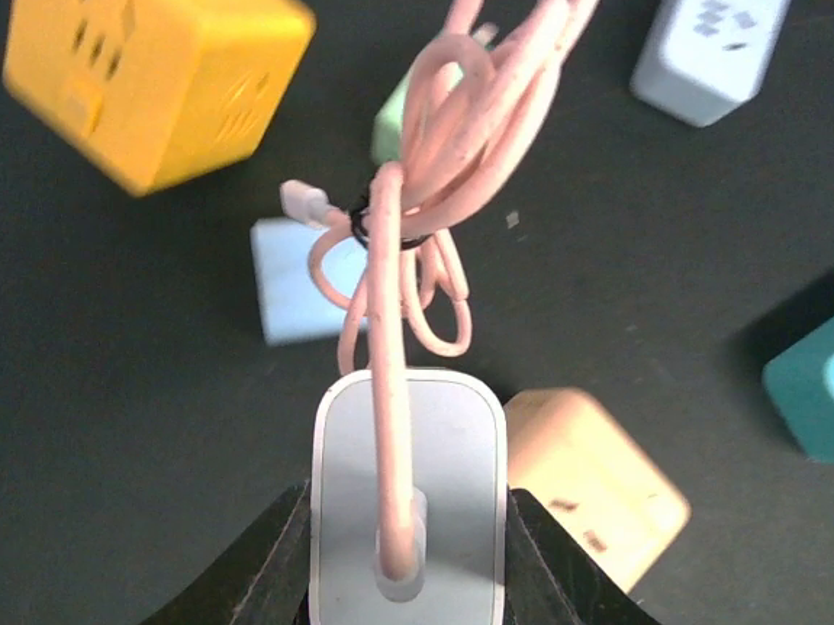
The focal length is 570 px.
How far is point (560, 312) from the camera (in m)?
0.235
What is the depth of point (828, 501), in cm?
24.0
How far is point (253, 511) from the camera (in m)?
0.207
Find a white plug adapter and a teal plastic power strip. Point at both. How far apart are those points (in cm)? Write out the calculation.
White plug adapter: at (704, 60), depth ≈ 23.1 cm
Teal plastic power strip: at (817, 382), depth ≈ 21.8 cm
Offset across the image ≈ 13.6 cm
Depth offset = 23.1 − 21.8 = 1.3 cm
Distance = √(offset across the image² + depth offset²) = √(13.6² + 1.3²) = 13.7 cm
